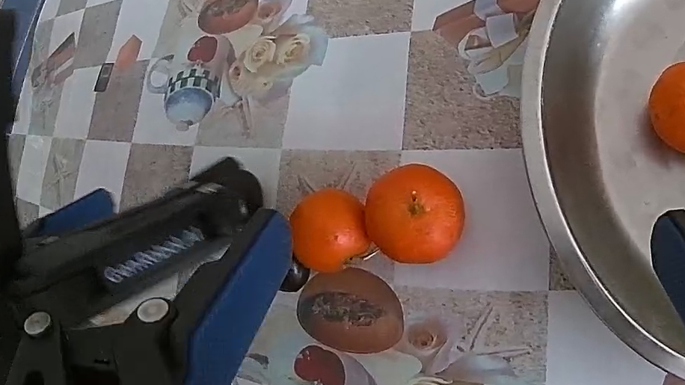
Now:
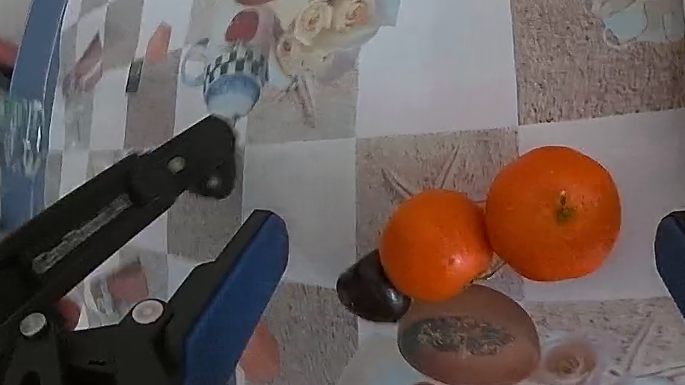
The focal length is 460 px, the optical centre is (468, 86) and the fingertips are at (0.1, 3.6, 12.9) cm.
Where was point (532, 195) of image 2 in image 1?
[396, 195]
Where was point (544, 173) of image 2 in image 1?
[405, 180]
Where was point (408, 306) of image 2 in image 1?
[306, 279]
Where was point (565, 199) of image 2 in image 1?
[416, 199]
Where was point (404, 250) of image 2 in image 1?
[304, 229]
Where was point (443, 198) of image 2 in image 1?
[336, 195]
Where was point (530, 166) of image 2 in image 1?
[400, 176]
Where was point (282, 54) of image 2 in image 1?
[232, 77]
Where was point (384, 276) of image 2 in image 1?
[289, 252]
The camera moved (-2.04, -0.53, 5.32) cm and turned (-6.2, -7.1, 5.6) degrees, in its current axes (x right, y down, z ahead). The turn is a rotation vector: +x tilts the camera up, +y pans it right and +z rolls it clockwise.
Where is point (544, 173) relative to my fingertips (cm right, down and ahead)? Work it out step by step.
Match in image 1: (405, 180)
Lens distortion: small
Without the rotation = (405, 180) rotated by (6.2, 7.1, -5.6) degrees = (470, 131)
Disparity in x = 470 - 544 = -74 px
Pixels from centre = 470 - 468 = 2 px
Depth = (focal length * move right - pixels from centre * move ahead) / disparity = (460 * (-2.04) - 2 * 5.32) / (-74) = (-938.4 - 10.64) / (-74) = -949.04 / (-74) = 12.8 cm
Right of the camera = (x - centre x) * depth / focal length = (544 - 468) * 12.8 / 460 = 2.1 cm
Down from the camera = (y - centre y) * depth / focal length = (173 - 86) * 12.8 / 460 = 2.4 cm
From the fingertips = (right, down, depth) - fingertips = (2.1, 2.4, 12.8) - (0.1, 3.6, 12.9) = (2.0, -1.2, -0.1) cm
If I closed now, would that point be between the fingertips? maybe
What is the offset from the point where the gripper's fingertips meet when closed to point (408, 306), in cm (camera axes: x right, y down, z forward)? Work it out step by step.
Match in image 1: (306, 279)
Lens distortion: too large to triangulate
Estimated depth: about 14.5 cm
Right of the camera: about -2.1 cm
Down from the camera: about 7.6 cm
From the fingertips = (right, down, depth) - fingertips = (-2.1, 7.6, 14.5) - (0.1, 3.6, 12.9) = (-2.2, 4.0, 1.6) cm
If I closed now, would that point be between the fingertips? no
